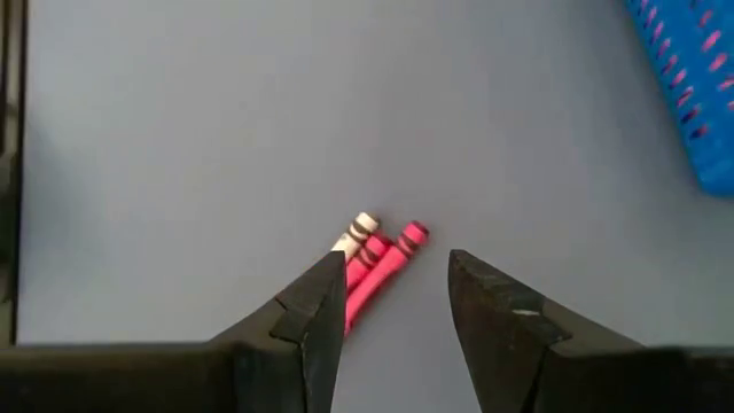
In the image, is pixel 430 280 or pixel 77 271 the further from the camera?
pixel 77 271

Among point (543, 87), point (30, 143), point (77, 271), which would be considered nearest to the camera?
point (543, 87)

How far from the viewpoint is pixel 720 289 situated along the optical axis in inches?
5.00

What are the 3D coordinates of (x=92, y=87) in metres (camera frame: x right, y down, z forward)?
(-0.155, -0.067, 0.210)

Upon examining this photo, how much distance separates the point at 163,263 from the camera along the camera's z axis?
0.566ft

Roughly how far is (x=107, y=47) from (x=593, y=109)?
0.846 feet

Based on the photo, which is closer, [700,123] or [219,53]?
[700,123]

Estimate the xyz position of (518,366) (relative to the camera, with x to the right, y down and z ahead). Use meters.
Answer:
(0.027, 0.029, 0.066)

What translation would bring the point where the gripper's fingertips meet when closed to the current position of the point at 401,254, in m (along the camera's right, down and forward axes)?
(0.004, 0.000, 0.034)

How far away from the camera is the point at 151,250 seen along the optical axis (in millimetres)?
176

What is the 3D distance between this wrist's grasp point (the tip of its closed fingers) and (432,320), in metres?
0.045

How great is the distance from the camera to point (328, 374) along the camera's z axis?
0.071 metres

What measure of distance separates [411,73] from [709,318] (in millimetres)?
145

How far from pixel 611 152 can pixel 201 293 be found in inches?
7.13

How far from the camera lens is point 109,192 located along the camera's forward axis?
0.621 ft

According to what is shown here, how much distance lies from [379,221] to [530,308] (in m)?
0.090

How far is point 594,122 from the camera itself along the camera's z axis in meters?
0.149

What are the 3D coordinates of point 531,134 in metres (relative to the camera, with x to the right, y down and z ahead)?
(0.069, -0.029, 0.153)

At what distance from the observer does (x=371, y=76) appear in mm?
175

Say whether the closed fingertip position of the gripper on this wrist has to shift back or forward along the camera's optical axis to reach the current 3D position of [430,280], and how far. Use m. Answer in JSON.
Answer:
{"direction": "forward", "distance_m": 0.038}

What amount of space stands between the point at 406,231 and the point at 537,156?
62 mm

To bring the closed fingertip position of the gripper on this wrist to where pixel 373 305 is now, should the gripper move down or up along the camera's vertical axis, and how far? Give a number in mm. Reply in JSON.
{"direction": "down", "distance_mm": 22}

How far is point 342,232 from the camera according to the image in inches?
6.24

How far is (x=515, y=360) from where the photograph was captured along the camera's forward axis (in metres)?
0.067

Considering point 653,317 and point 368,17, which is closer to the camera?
point 653,317

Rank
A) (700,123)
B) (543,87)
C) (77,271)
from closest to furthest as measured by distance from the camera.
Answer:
(700,123) < (543,87) < (77,271)

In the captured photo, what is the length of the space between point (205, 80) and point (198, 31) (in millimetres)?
33
